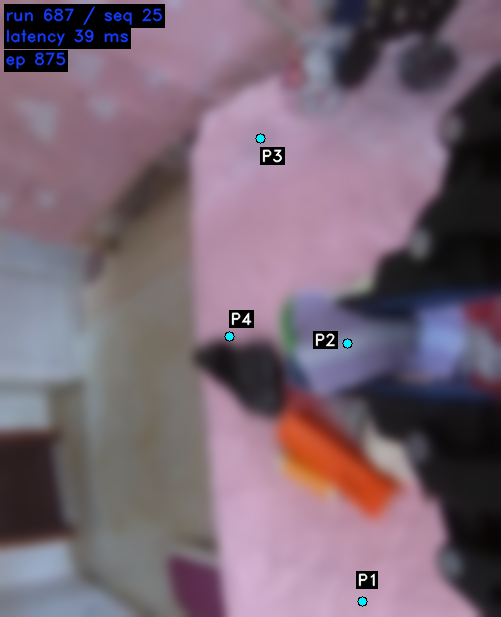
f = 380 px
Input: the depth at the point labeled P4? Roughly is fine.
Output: ~32 cm
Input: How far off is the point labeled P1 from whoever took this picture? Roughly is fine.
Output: ~20 cm
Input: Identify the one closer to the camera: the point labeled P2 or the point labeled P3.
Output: the point labeled P2
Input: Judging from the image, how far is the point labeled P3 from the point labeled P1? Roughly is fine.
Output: ~39 cm
